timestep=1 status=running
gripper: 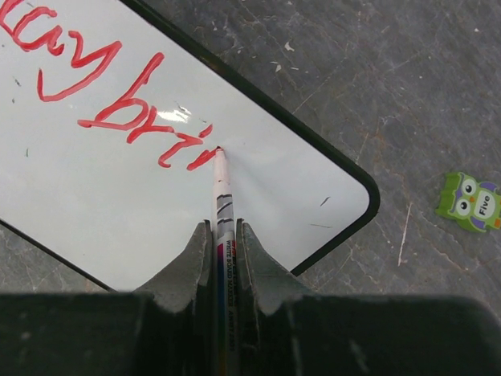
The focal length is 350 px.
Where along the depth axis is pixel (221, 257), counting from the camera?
The depth of pixel (221, 257) is 10.3 centimetres.
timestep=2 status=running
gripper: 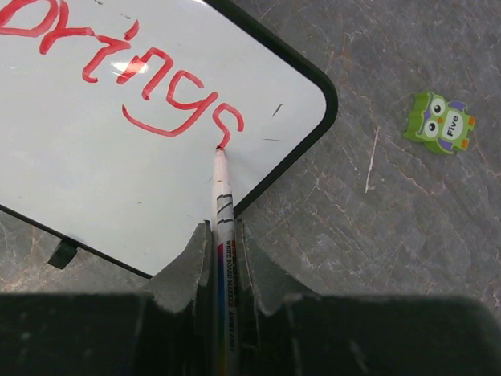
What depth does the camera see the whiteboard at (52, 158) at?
The range from the camera to the whiteboard at (52, 158) is 20.6 centimetres.
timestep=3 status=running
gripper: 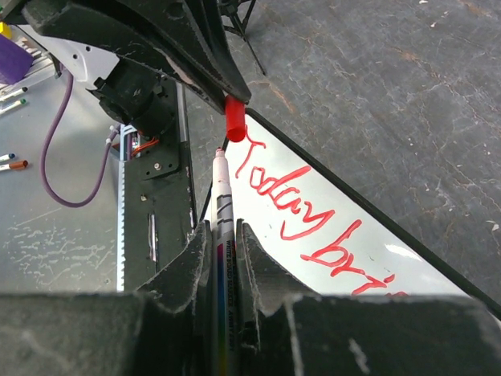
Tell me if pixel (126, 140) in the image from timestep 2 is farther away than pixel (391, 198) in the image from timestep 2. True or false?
false
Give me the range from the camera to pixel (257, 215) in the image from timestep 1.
From where the picture was taken, pixel (257, 215) in the image from timestep 1 is about 21.2 centimetres away.
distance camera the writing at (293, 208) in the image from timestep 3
The writing at (293, 208) in the image from timestep 3 is at a depth of 30.1 centimetres.
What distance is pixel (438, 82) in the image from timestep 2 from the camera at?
From the lens, pixel (438, 82) in the image from timestep 2 is about 38.3 centimetres away.
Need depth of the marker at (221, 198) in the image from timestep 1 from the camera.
The marker at (221, 198) in the image from timestep 1 has a depth from the camera of 15.8 centimetres.
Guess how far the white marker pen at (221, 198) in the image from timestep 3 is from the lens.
By my estimate, the white marker pen at (221, 198) in the image from timestep 3 is 15.8 centimetres from the camera.
